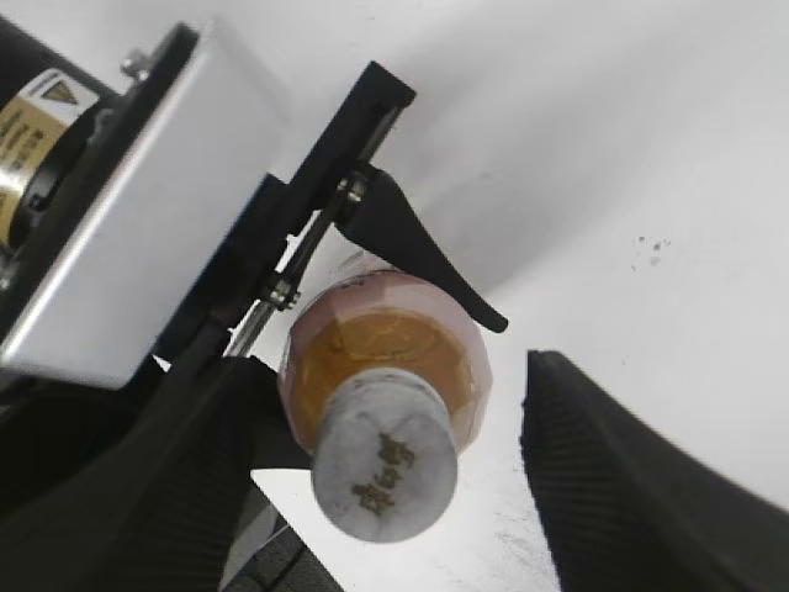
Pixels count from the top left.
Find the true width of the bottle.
5.5 centimeters
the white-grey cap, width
2.7 centimeters
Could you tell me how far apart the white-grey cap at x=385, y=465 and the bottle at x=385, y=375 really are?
1.9 centimeters
